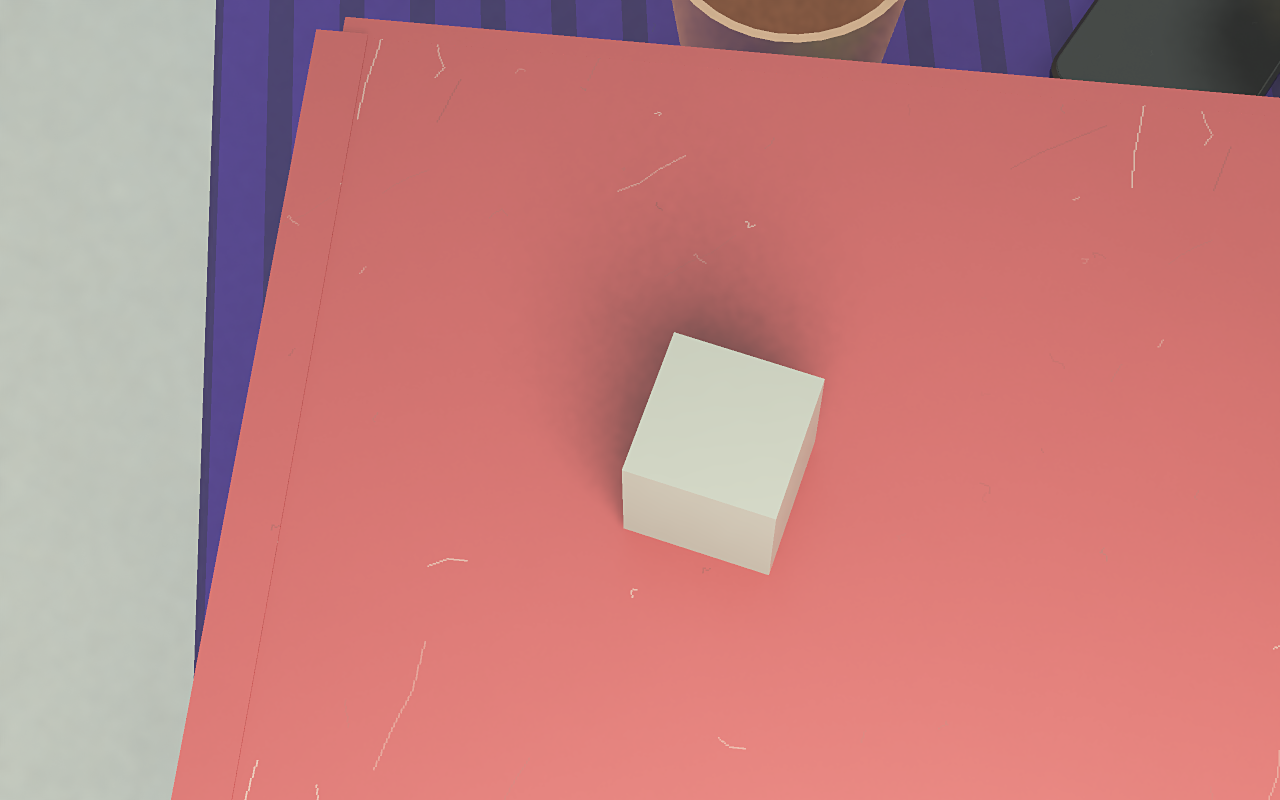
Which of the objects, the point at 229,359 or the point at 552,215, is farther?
the point at 229,359

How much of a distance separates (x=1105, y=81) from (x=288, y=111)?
0.964ft

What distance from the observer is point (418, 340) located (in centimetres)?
40.6

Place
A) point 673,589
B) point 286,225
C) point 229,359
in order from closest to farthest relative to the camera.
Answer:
point 673,589 → point 286,225 → point 229,359

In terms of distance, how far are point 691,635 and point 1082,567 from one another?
0.065 meters

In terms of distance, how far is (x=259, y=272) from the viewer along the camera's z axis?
0.834 meters

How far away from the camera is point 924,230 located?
414 mm

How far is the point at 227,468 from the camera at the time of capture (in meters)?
0.803

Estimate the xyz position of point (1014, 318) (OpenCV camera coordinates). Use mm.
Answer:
(64, -14, 407)

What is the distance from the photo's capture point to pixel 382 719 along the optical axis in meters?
0.379

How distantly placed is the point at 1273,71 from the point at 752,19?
0.188m

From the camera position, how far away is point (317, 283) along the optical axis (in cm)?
41.0

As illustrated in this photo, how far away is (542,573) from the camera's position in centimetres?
38.9

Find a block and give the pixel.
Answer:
[720, 452]

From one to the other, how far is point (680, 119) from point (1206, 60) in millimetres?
482

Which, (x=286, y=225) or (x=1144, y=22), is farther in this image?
(x=1144, y=22)

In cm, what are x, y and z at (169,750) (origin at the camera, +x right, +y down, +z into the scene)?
(-32.3, 24.1, 163.7)

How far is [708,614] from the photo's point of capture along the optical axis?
15.19 inches
